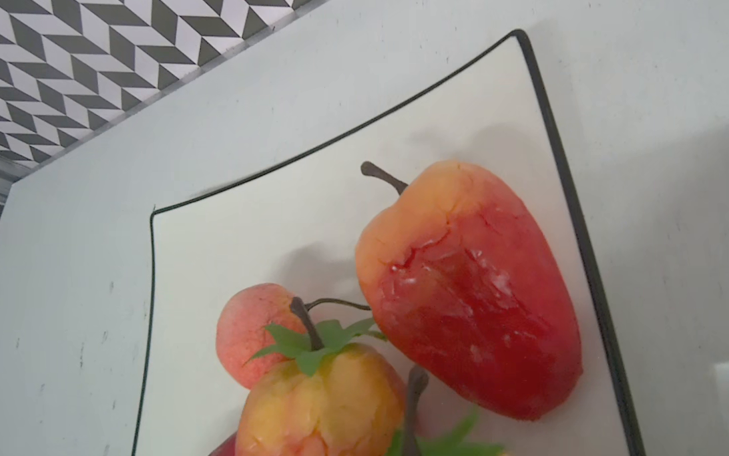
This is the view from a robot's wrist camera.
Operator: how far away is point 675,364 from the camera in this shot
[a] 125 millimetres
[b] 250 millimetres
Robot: [a]
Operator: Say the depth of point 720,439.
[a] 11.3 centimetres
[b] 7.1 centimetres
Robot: [a]
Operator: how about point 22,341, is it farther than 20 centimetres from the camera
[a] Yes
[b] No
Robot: [a]
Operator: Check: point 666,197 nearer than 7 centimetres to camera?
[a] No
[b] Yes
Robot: [a]
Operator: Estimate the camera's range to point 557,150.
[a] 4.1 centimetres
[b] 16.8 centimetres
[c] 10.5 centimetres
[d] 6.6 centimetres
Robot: [b]
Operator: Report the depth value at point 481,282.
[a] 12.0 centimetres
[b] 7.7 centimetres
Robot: [a]
